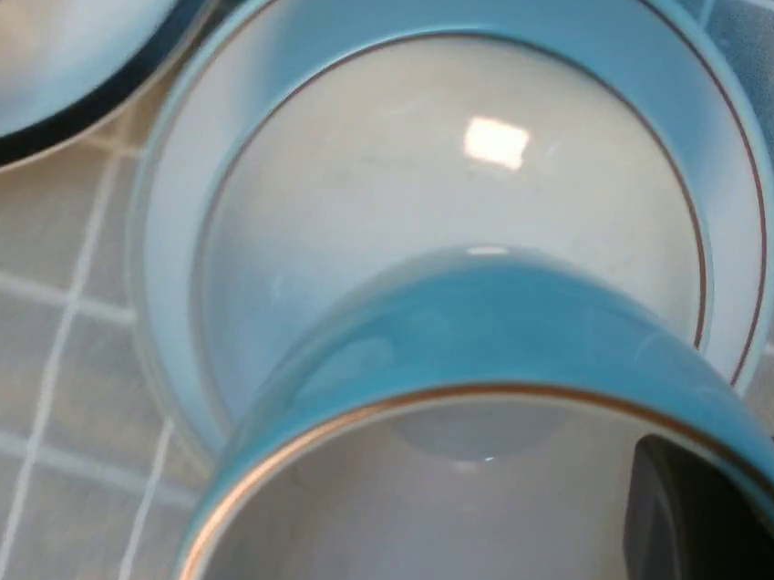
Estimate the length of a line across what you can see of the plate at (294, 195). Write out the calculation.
Physical size: about 17.7 cm
Opposite edges: (131, 223), (762, 145)
Size in pixels = sqrt((762 - 131)^2 + (223 - 145)^2) = 636 px
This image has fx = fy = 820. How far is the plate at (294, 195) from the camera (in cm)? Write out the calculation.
Distance = focal length * physical size / size in pixels = 820 * 17.7 / 636 = 22.8 cm
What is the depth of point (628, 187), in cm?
24.0
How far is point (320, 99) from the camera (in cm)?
23.6
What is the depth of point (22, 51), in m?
0.241
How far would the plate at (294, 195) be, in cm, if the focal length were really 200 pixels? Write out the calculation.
Distance = focal length * physical size / size in pixels = 200 * 17.7 / 636 = 5.6 cm
